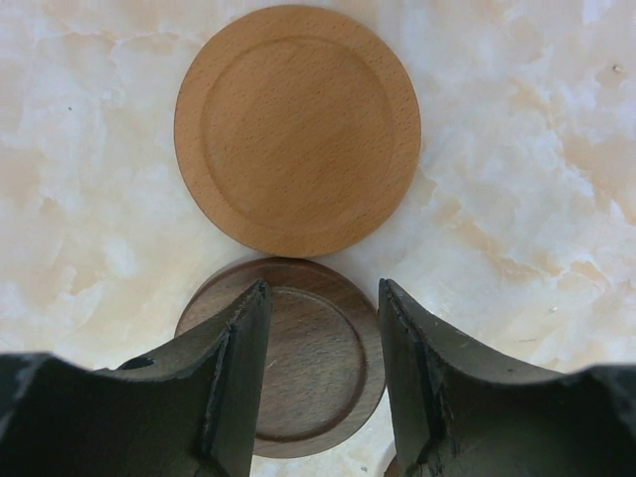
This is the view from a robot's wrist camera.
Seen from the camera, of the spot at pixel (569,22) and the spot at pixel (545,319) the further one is the spot at pixel (545,319).
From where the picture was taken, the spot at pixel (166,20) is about 5.5 in away.
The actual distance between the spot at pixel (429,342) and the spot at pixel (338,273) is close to 2.9 in.
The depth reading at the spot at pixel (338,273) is 6.3 in.
